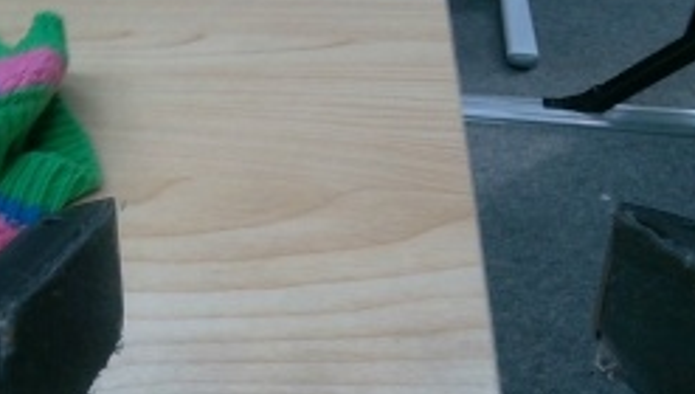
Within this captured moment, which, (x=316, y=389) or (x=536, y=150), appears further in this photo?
(x=536, y=150)

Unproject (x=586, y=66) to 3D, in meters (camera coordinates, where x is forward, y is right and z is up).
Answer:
(1.540, 0.576, 0.317)

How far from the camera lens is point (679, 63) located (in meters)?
1.249

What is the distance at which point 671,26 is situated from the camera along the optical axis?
171.8 centimetres

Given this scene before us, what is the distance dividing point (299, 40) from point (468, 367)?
16.7cm

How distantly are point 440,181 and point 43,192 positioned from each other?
12.0 cm

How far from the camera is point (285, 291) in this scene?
0.526 ft

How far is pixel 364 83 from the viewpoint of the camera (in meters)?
0.241

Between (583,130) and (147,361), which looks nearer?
(147,361)

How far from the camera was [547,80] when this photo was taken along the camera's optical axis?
4.862ft

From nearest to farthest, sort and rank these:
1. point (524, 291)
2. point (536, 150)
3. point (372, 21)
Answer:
1. point (372, 21)
2. point (524, 291)
3. point (536, 150)

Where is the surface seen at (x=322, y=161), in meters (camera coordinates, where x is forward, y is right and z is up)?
(0.203, -0.009, 0.012)

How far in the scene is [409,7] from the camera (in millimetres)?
293

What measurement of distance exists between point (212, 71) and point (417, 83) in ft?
0.268

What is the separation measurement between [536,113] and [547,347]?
0.611m

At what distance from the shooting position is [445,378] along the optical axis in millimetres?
144

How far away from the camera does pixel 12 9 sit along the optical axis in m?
0.280

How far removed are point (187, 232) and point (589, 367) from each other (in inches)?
33.89

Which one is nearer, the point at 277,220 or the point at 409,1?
the point at 277,220

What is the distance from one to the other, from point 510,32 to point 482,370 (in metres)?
1.548

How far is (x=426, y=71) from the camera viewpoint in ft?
0.816

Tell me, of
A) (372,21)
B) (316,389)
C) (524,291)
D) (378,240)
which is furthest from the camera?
(524,291)

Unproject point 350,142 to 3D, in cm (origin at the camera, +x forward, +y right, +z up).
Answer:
(21.1, 0.0, 1.9)
